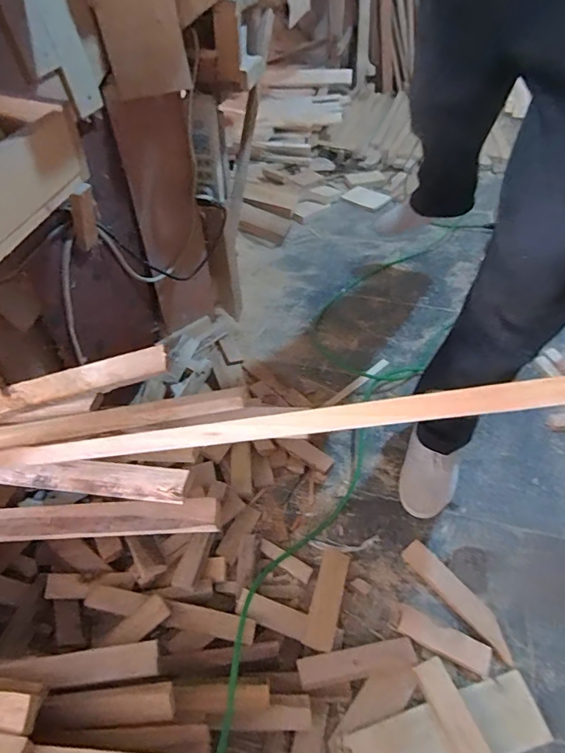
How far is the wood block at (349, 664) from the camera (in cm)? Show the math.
Opposite edges: (299, 676), (414, 650)
Actual span ≈ 16.8 cm
Span in pixels = √((414 - 299)² + (676 - 650)²) = 118 px
Focal length ≈ 450 px
Distance from the camera = focal length × actual span / span in pixels = 450 × 16.8 / 118 = 64.1 cm
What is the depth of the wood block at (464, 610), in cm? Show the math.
Opposite edges: (403, 551), (513, 663)
Actual span ≈ 25.5 cm
Span in pixels = √((513 - 403)² + (663 - 551)²) = 157 px
Distance from the camera = focal length × actual span / span in pixels = 450 × 25.5 / 157 = 73.1 cm
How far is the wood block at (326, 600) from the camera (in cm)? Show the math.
Opposite edges: (336, 549), (316, 651)
Actual span ≈ 16.4 cm
Span in pixels = √((336 - 316)² + (651 - 549)²) = 104 px
Distance from the camera = focal length × actual span / span in pixels = 450 × 16.4 / 104 = 71.0 cm
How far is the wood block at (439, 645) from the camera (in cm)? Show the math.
Opposite edges: (397, 616), (490, 664)
Actual span ≈ 15.6 cm
Span in pixels = √((490 - 397)² + (664 - 616)²) = 105 px
Distance from the camera = focal length × actual span / span in pixels = 450 × 15.6 / 105 = 66.9 cm
